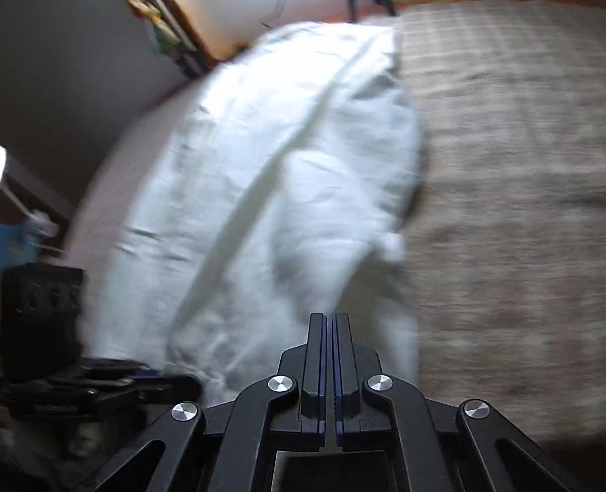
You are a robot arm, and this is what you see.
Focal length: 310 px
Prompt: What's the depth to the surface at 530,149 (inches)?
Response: 7.2 in

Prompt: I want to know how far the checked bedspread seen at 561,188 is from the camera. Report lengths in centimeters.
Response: 16.0 cm

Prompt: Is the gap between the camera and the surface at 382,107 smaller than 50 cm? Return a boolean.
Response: true

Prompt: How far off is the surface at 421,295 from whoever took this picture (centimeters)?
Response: 18.1 cm

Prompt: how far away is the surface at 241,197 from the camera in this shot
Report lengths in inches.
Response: 11.5 in

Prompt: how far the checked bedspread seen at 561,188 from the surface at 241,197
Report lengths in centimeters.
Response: 27.4 cm

